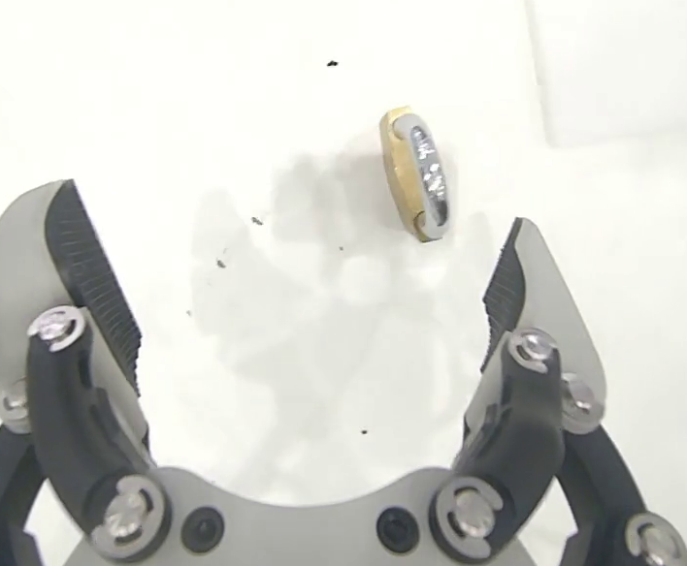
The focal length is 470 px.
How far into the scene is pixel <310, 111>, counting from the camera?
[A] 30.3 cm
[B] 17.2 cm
[B] 17.2 cm
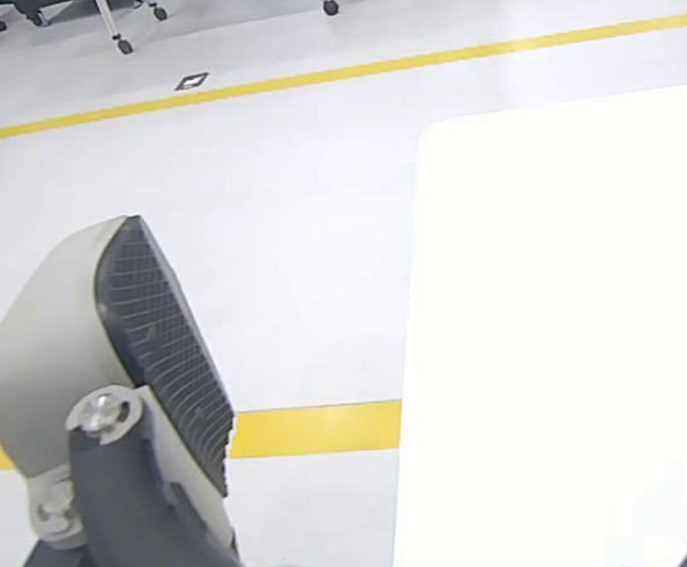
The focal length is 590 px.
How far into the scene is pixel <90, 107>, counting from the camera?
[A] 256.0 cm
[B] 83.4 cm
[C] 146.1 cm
[A] 256.0 cm
